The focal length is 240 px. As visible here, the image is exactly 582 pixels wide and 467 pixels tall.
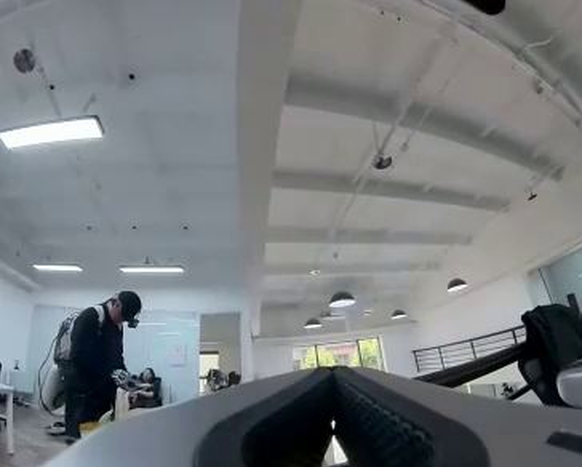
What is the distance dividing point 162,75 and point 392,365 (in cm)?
795.0

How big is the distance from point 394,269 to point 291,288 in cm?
290.9

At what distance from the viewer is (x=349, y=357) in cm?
637.8

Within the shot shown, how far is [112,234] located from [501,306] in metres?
9.375

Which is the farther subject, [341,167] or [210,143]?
[341,167]

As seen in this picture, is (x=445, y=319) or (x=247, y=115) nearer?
(x=247, y=115)

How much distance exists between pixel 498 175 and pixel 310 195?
12.046ft

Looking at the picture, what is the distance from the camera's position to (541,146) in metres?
2.773

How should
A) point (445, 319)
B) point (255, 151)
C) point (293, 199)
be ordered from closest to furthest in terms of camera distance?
1. point (255, 151)
2. point (293, 199)
3. point (445, 319)

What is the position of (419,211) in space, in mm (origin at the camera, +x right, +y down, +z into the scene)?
(2694, -495, 4632)

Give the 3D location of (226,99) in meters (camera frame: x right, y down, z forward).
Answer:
(-0.755, -1.495, 2.570)

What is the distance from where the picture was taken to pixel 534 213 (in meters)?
4.114

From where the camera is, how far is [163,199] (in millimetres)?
3945

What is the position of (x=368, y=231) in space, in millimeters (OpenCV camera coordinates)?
(1738, -69, 5241)

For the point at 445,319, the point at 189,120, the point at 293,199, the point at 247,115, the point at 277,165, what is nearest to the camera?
the point at 247,115

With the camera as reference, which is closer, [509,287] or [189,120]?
[189,120]

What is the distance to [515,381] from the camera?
3924 mm

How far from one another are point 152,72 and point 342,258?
526.4 cm

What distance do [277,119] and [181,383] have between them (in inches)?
216.84

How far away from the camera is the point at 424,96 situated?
2432mm

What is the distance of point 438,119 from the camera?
2696 mm

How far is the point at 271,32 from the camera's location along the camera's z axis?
0.746 metres

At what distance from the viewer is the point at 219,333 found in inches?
208.42
